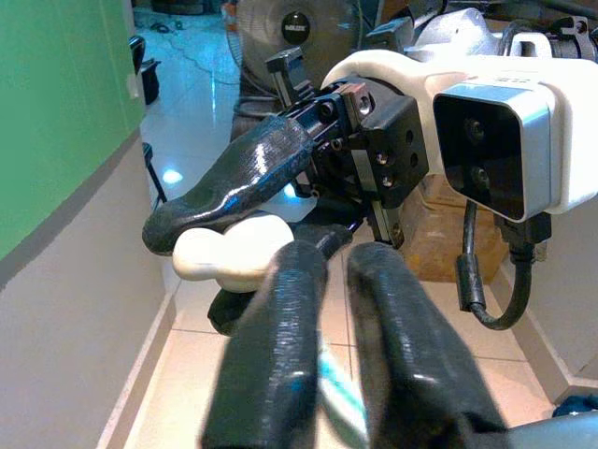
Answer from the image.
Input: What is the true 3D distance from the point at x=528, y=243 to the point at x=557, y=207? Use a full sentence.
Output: The vector from the point at x=528, y=243 to the point at x=557, y=207 has a length of 2.8 centimeters.
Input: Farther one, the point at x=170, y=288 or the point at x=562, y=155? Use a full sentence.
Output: Of the point at x=170, y=288 and the point at x=562, y=155, the one farther from the camera is the point at x=170, y=288.
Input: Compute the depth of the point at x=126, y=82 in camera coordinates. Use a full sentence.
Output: The point at x=126, y=82 lies at roughly 69.4 centimeters from the camera.
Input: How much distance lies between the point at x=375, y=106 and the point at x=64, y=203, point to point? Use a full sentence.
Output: A string stretched from the point at x=375, y=106 to the point at x=64, y=203 would measure 55.3 centimeters.
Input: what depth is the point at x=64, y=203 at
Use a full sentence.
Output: In camera coordinates, the point at x=64, y=203 has a depth of 55.2 centimeters.
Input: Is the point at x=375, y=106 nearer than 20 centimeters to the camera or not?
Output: yep
